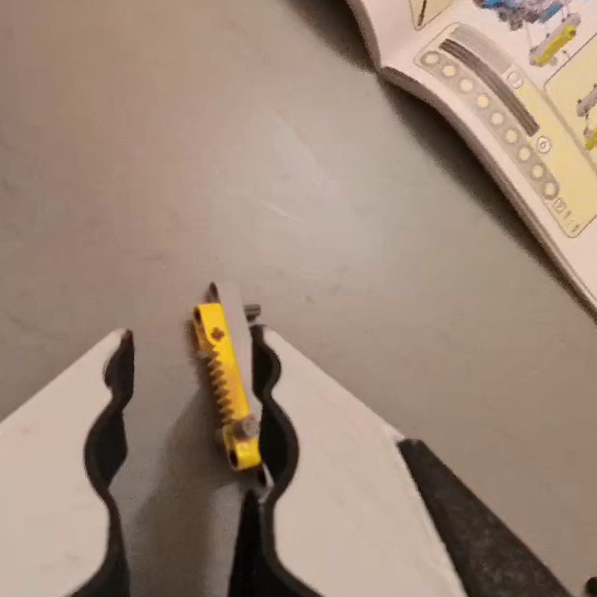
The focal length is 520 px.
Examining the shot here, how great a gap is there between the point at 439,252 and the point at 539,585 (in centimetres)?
15.6

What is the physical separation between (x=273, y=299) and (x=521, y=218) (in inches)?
4.09

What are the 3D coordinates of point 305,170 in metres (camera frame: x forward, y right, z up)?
(0.208, 0.000, 0.044)

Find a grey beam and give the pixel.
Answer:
(243, 361)

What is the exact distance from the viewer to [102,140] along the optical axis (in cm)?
18.7

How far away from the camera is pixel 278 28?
0.218 m

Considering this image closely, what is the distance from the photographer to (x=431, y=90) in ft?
0.709

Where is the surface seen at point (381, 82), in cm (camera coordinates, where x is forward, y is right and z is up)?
(22.6, 2.7, 7.8)

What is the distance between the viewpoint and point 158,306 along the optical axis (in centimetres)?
17.8

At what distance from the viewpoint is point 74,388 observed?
99 mm

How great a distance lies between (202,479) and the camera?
0.552ft

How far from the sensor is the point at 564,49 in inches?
9.22

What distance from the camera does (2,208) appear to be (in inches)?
6.69

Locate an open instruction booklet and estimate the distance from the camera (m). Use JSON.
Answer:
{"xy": [554, 66], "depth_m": 0.232}
